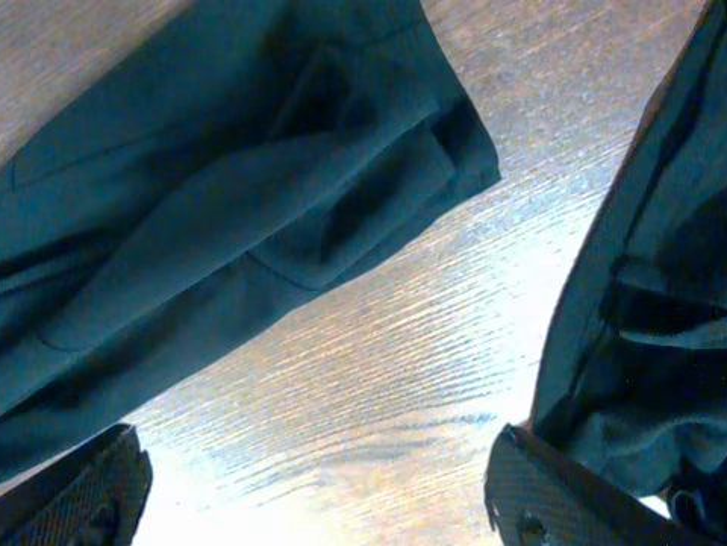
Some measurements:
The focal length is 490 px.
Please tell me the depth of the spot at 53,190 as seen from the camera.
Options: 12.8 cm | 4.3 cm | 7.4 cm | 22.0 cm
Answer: 22.0 cm
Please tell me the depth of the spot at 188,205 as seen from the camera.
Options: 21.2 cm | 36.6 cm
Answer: 21.2 cm
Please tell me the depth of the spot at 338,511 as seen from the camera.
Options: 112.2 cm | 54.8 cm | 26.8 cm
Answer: 26.8 cm
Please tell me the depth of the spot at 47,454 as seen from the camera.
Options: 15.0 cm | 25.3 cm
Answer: 25.3 cm
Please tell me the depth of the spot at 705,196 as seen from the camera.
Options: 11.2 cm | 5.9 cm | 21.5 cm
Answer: 21.5 cm
